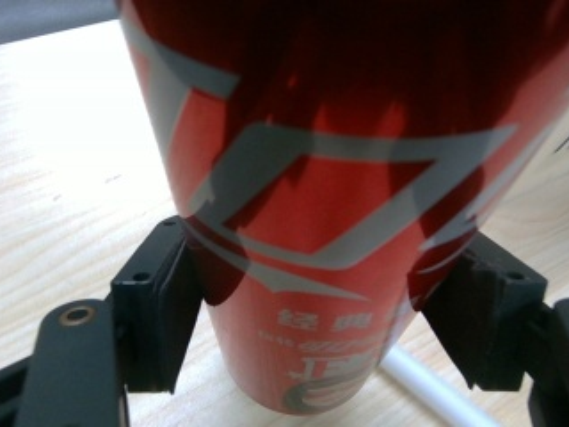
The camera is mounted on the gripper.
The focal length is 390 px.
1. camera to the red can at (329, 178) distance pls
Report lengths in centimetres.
4.5 centimetres
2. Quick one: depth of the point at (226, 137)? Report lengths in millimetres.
45 millimetres
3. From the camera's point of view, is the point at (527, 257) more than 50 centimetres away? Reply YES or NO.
NO
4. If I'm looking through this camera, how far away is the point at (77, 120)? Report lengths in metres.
0.264 metres
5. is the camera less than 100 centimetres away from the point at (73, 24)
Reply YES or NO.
NO
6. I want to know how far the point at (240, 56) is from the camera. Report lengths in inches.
1.4 inches
